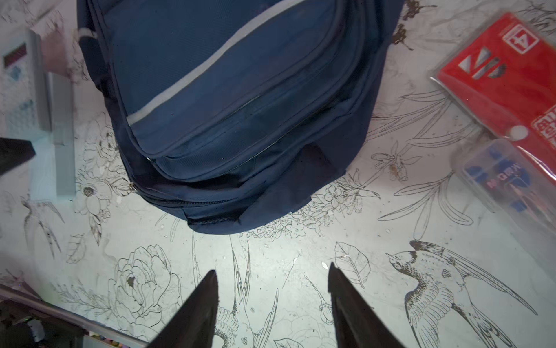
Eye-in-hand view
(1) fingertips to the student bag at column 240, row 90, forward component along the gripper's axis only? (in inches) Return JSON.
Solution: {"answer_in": 4.1}
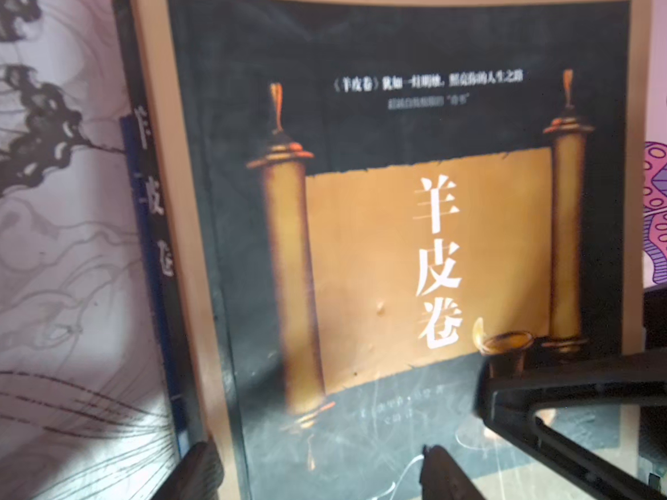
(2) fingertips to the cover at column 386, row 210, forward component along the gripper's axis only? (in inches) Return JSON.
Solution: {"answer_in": 1.3}
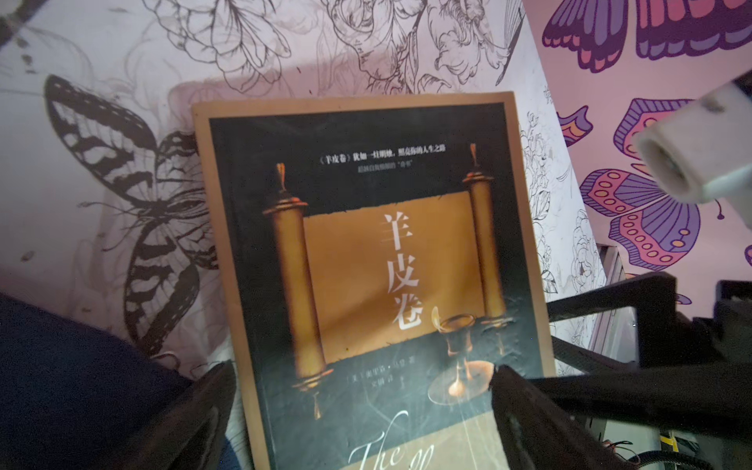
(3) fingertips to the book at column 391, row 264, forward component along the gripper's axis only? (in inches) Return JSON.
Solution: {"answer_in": 1.5}
